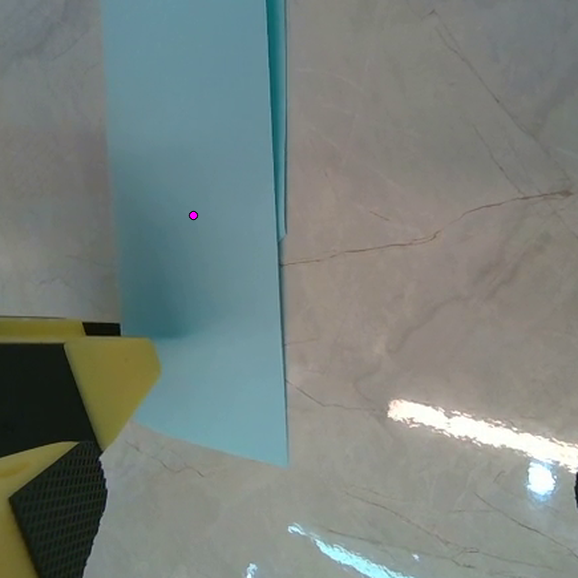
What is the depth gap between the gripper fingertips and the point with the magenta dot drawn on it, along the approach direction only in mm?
128 millimetres
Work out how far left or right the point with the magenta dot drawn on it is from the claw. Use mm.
left: 57 millimetres
